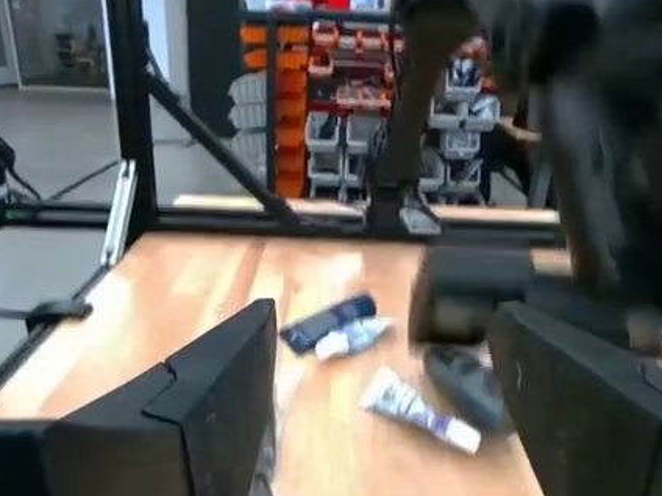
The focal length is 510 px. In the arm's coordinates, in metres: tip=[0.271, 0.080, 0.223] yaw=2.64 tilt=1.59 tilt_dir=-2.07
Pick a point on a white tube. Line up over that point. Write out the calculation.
White tube: pixel (389, 400)
Going straight down, the gripper lands: below the picture
Gap right in the picture ≈ 0.034 m
Gap up in the picture ≈ 0.243 m
Picture right, in the arm's axes = (cos(yaw), sin(yaw)) = (cos(2.64), sin(2.64)) = (-0.877, 0.481)
Picture up, in the arm's axes = (-sin(yaw), cos(yaw)) = (-0.481, -0.877)
Move = gap right * picture right + gap up * picture up = 0.034 * (-0.877, 0.481) + 0.243 * (-0.481, -0.877) = (-0.147, -0.197) m
Target = tip + move = (0.271, 0.080) + (-0.147, -0.197) = (0.124, -0.117) m
Length of the move = sqrt((-0.147)^2 + (-0.197)^2) = 0.246 m
Lined up before moving (within 0.02 m)? 0.246 >= 0.02, so no
